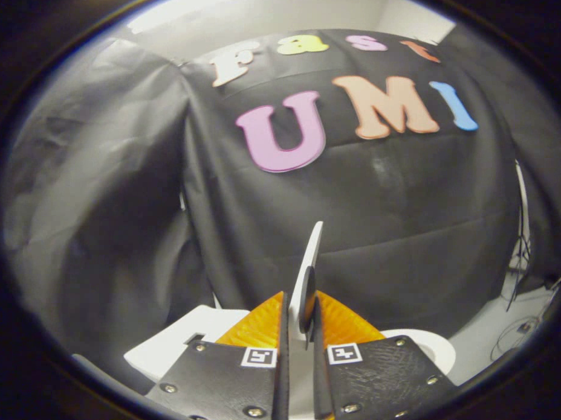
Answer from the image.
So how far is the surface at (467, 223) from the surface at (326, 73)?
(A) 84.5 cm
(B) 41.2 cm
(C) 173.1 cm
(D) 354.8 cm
A
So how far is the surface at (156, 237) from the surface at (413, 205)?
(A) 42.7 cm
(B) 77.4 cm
B
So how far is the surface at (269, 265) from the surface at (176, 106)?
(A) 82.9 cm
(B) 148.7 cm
A
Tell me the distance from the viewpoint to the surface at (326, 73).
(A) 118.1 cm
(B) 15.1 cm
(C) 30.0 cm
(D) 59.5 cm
D
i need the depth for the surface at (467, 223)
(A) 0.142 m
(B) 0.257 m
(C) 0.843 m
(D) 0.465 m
D
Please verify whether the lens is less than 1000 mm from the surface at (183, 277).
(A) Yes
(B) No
A
